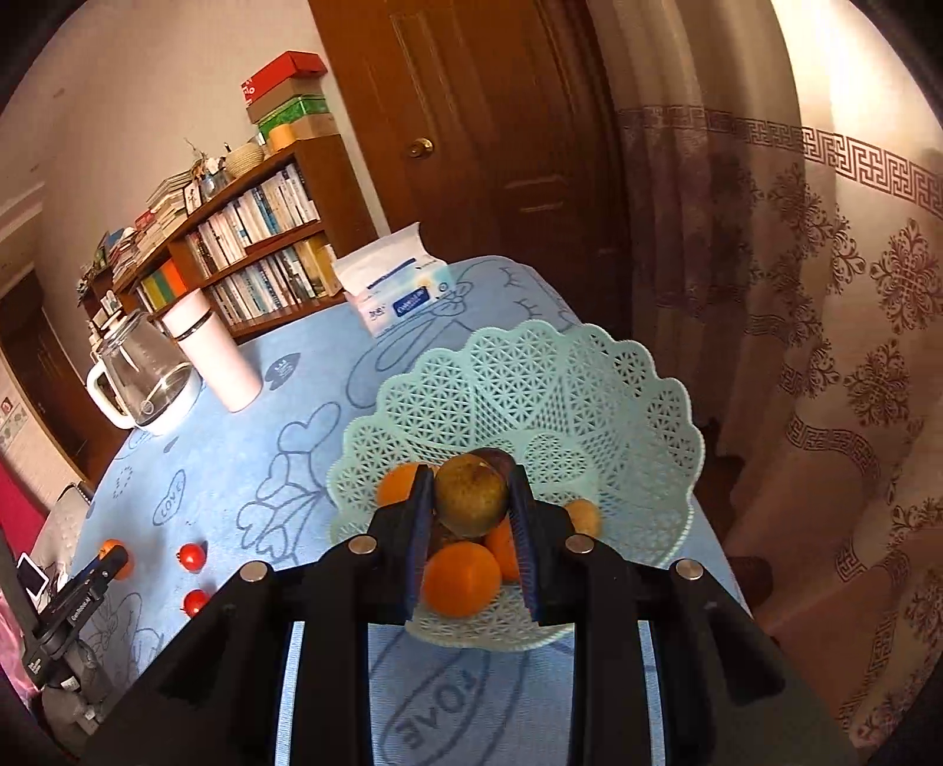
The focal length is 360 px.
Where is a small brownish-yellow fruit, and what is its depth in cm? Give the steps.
Position in the image: (470, 488)
Endpoints: (439, 469), (497, 523)
Size in pixels = √((497 - 439)² + (523 - 469)²) = 79 px
Real size ≈ 2.6 cm
Distance from the camera = focal length × real size / size in pixels = 360 × 2.6 / 79 = 11.8 cm
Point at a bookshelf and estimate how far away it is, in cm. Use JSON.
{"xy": [322, 161], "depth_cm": 85.1}
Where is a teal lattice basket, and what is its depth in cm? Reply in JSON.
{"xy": [581, 408], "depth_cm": 24.3}
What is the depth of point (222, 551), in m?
0.243
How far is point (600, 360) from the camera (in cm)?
23.3
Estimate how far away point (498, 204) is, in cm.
101.8
